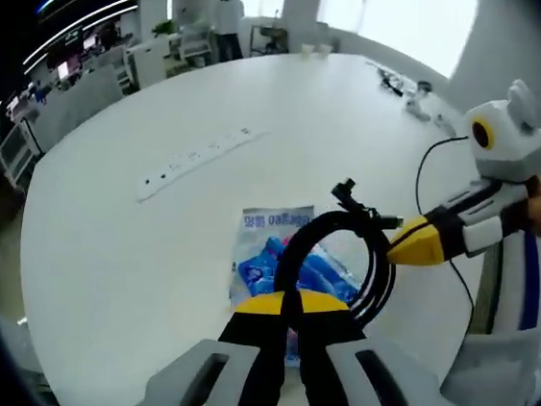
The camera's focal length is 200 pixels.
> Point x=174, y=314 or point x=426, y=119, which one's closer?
Point x=174, y=314 is in front.
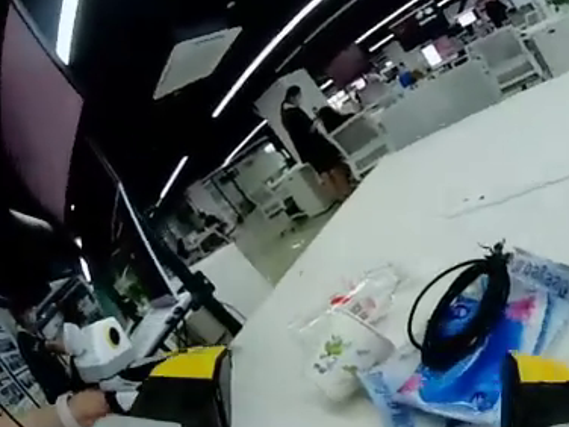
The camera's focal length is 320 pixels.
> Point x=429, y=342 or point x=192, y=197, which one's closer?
Point x=429, y=342 is in front.
